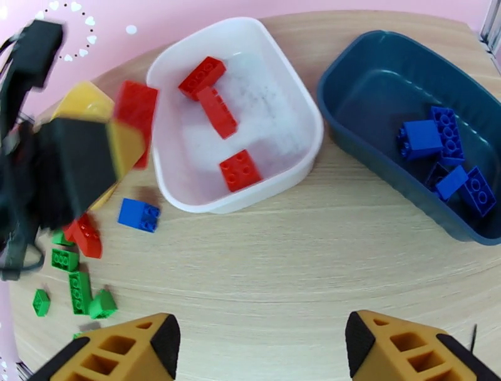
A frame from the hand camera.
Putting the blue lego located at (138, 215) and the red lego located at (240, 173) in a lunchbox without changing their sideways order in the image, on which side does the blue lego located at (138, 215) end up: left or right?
Left

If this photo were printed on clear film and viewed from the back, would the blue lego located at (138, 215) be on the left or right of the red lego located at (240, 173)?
Right

